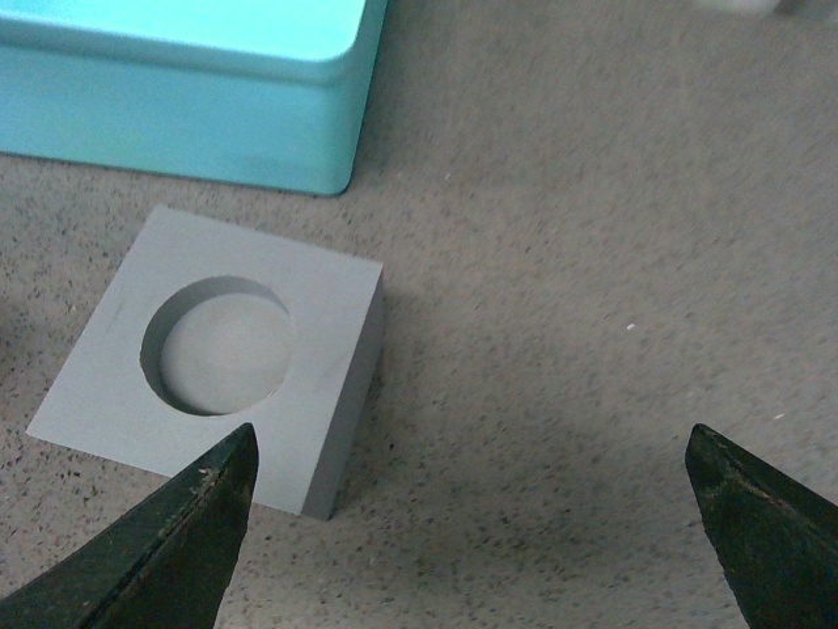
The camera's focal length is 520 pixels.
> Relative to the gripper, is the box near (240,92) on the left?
yes
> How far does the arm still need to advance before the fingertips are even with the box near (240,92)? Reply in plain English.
I'd say 16.4 cm.
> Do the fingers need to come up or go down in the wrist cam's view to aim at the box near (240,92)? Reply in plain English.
Shift up.
